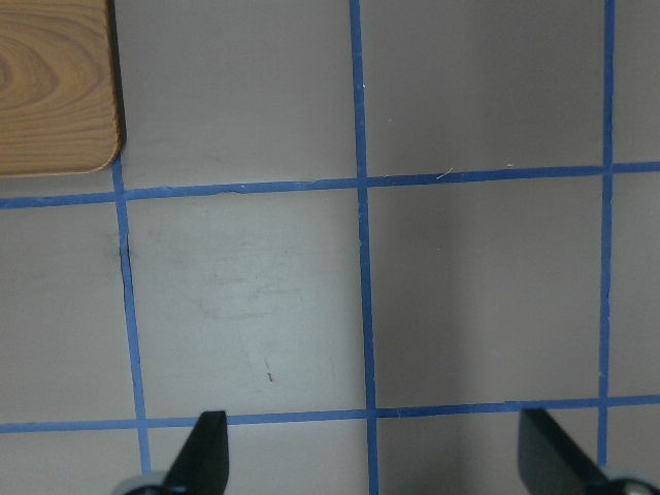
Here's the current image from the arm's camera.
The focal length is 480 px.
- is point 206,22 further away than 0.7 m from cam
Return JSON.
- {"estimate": false}
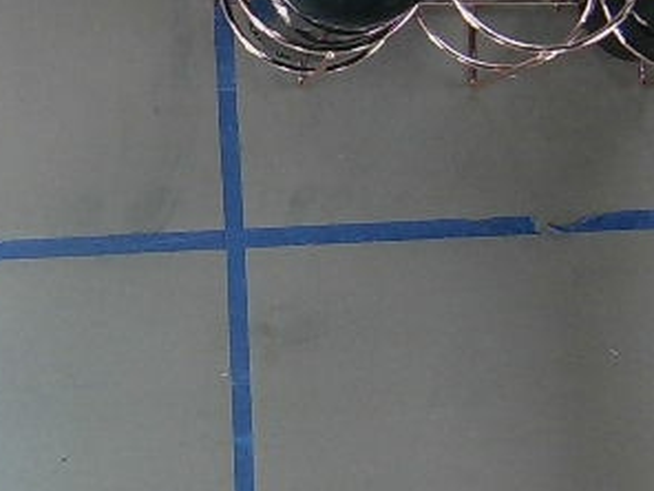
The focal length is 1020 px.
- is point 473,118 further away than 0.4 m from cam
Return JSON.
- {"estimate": true}
